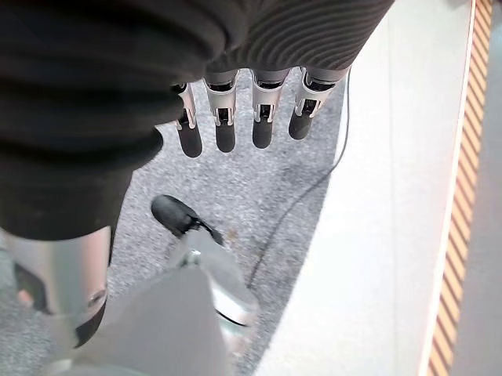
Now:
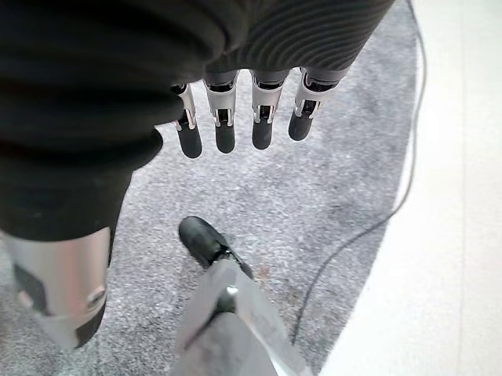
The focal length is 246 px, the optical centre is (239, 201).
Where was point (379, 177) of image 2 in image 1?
[320, 138]
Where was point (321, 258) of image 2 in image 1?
[279, 214]
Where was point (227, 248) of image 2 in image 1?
[197, 219]
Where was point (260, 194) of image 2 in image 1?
[220, 168]
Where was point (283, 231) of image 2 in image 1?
[244, 197]
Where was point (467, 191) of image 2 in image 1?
[393, 139]
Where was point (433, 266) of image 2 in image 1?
[368, 206]
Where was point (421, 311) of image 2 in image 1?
[361, 243]
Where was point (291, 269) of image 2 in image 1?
[255, 228]
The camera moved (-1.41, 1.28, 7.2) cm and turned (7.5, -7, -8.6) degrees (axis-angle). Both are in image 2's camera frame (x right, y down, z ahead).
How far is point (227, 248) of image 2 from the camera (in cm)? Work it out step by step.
Match in image 1: (197, 219)
Lens distortion: small
Corrected for the turn = (197, 219) rotated by (-7.5, 7, 8.6) degrees = (222, 247)
Disparity in x = 222 - 227 = -5 px, too small to triangulate
Depth by eye ≈ 49.9 cm
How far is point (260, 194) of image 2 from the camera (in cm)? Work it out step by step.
Match in image 1: (220, 168)
Lens distortion: small
Corrected for the turn = (220, 168) rotated by (-7.5, 7, 8.6) degrees = (253, 200)
Disparity in x = 253 - 260 = -7 px, too small to triangulate
Depth by eye ≈ 58.9 cm
